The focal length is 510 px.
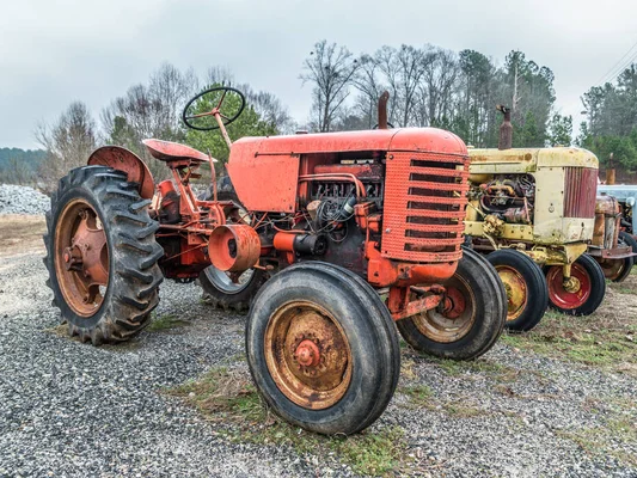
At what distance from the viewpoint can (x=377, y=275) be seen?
10.7ft

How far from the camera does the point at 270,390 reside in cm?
299

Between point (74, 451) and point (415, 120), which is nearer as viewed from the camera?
point (74, 451)

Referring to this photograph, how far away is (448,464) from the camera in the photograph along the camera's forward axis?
2.59 m

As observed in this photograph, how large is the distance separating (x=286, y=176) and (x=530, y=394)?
2.32 metres

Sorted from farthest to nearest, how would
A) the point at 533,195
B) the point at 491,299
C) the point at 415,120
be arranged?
the point at 415,120
the point at 533,195
the point at 491,299

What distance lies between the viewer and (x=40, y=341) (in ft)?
14.4

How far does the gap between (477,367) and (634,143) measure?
42093mm

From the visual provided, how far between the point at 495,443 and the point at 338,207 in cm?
172

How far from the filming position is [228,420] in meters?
3.00

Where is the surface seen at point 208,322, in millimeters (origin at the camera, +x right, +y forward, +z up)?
(-1125, 5204, -851)

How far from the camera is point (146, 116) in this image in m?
31.8

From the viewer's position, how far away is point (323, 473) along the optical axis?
8.19ft

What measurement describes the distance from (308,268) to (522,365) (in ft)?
7.44

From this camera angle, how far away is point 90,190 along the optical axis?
4282 millimetres

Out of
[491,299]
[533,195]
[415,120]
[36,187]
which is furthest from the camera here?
[415,120]

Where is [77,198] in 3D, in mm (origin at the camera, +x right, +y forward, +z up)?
(-2110, 4466, 350)

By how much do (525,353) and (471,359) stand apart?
0.72m

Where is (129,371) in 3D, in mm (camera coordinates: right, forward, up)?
(-1374, 3710, -962)

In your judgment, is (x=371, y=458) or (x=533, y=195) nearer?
(x=371, y=458)

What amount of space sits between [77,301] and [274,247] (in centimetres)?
202

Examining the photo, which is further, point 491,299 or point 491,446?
point 491,299

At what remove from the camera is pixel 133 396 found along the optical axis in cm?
331
